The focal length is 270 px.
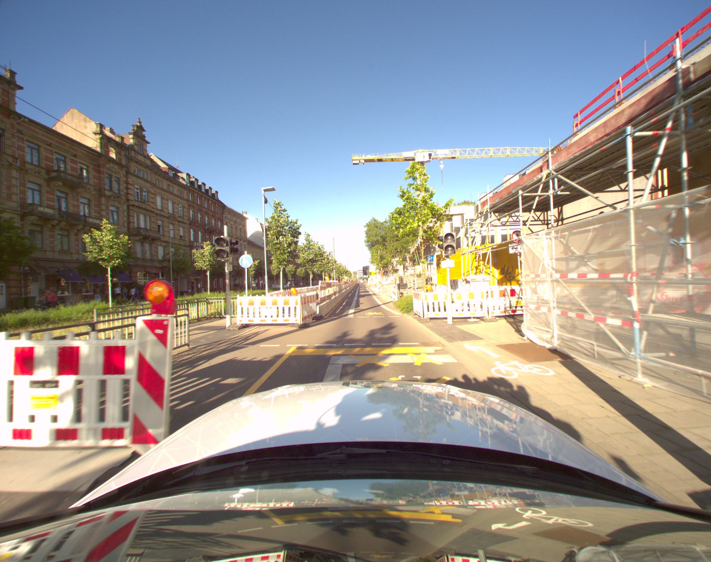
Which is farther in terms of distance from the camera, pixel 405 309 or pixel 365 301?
pixel 365 301

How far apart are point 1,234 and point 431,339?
2969cm

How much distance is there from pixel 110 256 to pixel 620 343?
22.6m

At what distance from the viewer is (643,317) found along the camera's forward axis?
3.53 meters

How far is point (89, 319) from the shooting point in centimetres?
1378

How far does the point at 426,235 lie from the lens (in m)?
14.5

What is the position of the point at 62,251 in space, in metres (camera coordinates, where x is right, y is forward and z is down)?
(-30.15, 26.94, -2.77)

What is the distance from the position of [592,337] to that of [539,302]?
4.67 feet

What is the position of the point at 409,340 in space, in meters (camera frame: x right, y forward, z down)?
(1.25, 6.84, 1.54)

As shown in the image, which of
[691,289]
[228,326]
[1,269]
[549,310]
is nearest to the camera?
[691,289]

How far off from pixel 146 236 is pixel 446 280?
3930 cm

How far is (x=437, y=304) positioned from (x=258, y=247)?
239 ft

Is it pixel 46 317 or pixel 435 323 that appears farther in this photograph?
pixel 46 317

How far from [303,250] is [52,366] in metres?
24.3

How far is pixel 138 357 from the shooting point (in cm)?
245

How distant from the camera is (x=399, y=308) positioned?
43.9ft

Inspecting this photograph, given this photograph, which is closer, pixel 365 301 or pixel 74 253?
pixel 365 301

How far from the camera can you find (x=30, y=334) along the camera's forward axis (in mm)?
9502

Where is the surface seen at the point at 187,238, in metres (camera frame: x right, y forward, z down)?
(-29.91, 45.90, -6.98)

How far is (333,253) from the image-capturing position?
46585mm

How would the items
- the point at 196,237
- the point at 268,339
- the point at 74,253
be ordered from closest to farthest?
the point at 268,339
the point at 74,253
the point at 196,237

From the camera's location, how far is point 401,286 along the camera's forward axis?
22074 mm

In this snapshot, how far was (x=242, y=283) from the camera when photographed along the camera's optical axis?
2622 inches
